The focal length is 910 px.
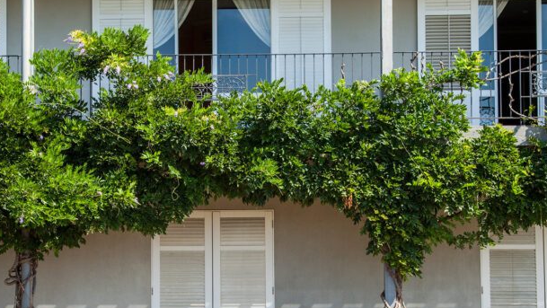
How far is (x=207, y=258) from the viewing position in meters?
12.5

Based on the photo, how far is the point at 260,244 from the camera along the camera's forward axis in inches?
495

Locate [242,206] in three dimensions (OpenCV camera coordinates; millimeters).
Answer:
(-437, 736, 12586)

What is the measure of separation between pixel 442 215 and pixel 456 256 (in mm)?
723

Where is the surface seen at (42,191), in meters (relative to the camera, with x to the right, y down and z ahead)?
(-2.56, 0.42, 9.94)

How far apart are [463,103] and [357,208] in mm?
2590

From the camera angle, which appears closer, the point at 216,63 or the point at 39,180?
the point at 39,180

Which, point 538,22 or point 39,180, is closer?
point 39,180

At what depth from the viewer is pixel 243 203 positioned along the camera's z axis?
12.4m

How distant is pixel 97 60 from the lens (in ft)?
34.9

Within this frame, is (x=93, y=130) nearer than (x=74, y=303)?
Yes

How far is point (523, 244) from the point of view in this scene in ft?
41.5

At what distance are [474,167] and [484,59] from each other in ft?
8.88

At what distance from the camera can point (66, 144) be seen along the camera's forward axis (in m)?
10.3

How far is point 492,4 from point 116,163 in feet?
19.4

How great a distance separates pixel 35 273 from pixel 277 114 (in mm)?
3650

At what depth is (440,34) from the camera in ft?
42.1

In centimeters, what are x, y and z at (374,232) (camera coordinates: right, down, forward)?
(121, 93, 1089)

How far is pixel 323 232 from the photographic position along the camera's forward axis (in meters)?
12.7

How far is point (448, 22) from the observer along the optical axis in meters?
12.8

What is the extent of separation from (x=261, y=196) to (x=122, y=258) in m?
2.60
